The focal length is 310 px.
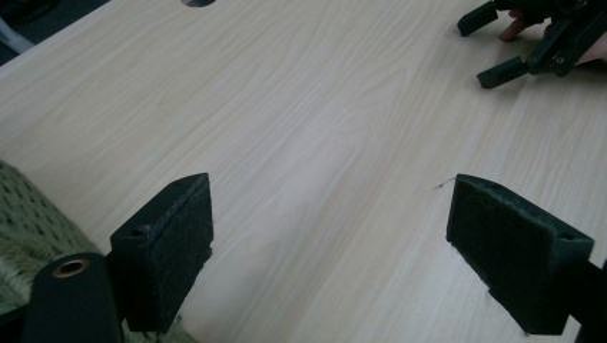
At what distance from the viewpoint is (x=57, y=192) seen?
10.59 inches

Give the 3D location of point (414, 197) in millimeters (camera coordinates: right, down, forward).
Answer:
(98, 23, 274)

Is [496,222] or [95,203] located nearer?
[496,222]

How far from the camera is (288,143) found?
29.7 cm

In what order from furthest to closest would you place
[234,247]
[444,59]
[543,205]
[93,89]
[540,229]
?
1. [444,59]
2. [93,89]
3. [543,205]
4. [234,247]
5. [540,229]

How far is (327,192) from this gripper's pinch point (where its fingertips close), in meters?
0.16

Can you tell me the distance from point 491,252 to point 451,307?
0.604ft

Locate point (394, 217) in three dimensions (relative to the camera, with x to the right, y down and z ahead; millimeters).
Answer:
(77, 39, 265)

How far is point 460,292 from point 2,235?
0.29 m

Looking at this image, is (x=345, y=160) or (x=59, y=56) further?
(x=59, y=56)

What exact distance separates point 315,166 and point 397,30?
0.717ft

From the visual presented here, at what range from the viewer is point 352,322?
0.743 ft

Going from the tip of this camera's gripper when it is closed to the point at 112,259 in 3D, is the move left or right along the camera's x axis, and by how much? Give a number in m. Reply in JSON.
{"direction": "left", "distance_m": 0.049}

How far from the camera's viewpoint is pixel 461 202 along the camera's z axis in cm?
9.0

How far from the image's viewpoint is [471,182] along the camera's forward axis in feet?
0.28

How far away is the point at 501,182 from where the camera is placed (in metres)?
0.28

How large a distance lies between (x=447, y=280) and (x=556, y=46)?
9.58 inches

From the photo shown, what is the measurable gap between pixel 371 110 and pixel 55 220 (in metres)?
0.29

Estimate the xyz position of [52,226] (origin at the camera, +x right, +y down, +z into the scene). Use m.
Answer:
(-0.175, 0.038, 0.215)

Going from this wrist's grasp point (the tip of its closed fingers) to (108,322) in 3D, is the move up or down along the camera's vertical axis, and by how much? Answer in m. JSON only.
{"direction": "down", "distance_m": 0.016}

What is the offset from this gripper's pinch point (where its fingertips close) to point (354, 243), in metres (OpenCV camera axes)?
(0.032, 0.051, 0.140)

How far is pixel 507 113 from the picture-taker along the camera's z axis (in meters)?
0.32

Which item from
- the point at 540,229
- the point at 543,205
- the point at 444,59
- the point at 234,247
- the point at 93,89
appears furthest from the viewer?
the point at 444,59

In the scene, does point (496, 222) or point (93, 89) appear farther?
point (93, 89)

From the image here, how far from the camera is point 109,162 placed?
0.28 meters

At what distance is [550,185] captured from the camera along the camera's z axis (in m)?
0.28

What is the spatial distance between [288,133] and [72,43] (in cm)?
28.1
